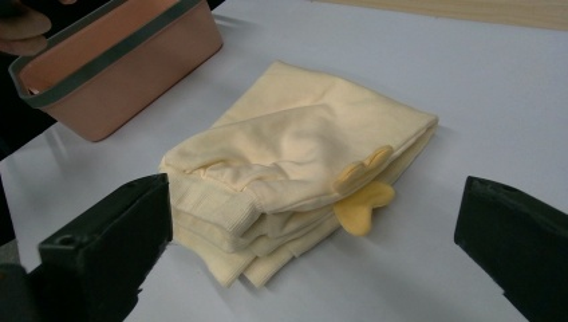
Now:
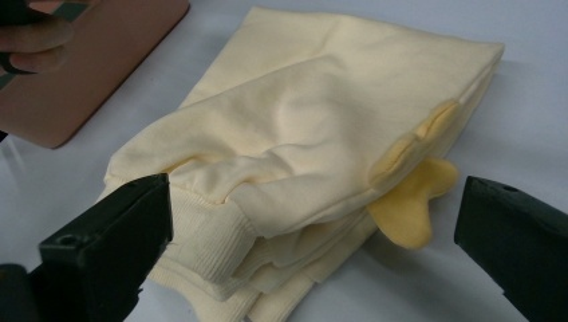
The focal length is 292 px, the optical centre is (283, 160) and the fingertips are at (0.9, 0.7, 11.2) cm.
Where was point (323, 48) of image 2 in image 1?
[321, 99]
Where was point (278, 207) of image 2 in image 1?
[277, 195]
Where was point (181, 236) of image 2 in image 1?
[212, 207]
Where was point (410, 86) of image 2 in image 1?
[372, 134]
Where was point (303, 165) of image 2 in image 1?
[295, 174]
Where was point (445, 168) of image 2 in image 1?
[387, 190]
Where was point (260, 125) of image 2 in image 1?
[270, 146]
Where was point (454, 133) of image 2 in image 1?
[399, 169]
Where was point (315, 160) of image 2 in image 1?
[303, 172]
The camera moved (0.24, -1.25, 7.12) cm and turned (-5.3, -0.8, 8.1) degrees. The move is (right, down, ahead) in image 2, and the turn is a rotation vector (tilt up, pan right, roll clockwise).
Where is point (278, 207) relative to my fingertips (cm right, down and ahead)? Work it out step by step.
In image 1: (277, 195)
Lens distortion: small
With the camera's turn undone = (277, 195) rotated by (5.3, 0.8, -8.1) degrees = (284, 168)
Shift in y = 168 − 207 = -39 px
Pixels from centre = 168 − 160 = 8 px
Depth = (focal length × move down − pixels from centre × move ahead) / shift = (292 × (-1.25) − 8 × 7.12) / (-39) = (-365 − 56.96) / (-39) = -421.96 / (-39) = 10.8 cm
Right of the camera = (x − centre x) × depth / focal length = (278 − 283) × 10.8 / 292 = -0.2 cm
Down from the camera = (y − centre y) × depth / focal length = (207 − 160) × 10.8 / 292 = 1.7 cm
Offset = (right, down, depth) − fingertips = (-0.2, 1.7, 10.8) − (0.9, 0.7, 11.2) = (-1.1, 1.0, -0.4) cm
Between the fingers? yes
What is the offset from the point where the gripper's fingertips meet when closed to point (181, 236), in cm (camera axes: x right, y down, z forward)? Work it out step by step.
In image 1: (212, 207)
Lens distortion: small
With the camera's turn undone = (212, 207) rotated by (5.3, 0.8, -8.1) degrees = (222, 189)
Shift in y = 189 − 236 = -47 px
Pixels from centre = 189 − 160 = 29 px
Depth = (focal length × move down − pixels from centre × move ahead) / shift = (292 × (-1.25) − 29 × 7.12) / (-47) = (-365 − 206.48) / (-47) = -571.48 / (-47) = 12.2 cm
Right of the camera = (x − centre x) × depth / focal length = (181 − 283) × 12.2 / 292 = -4.3 cm
Down from the camera = (y − centre y) × depth / focal length = (236 − 160) × 12.2 / 292 = 3.2 cm
Offset = (right, down, depth) − fingertips = (-4.3, 3.2, 12.2) − (0.9, 0.7, 11.2) = (-5.2, 2.5, 1.0) cm
Between the fingers? no
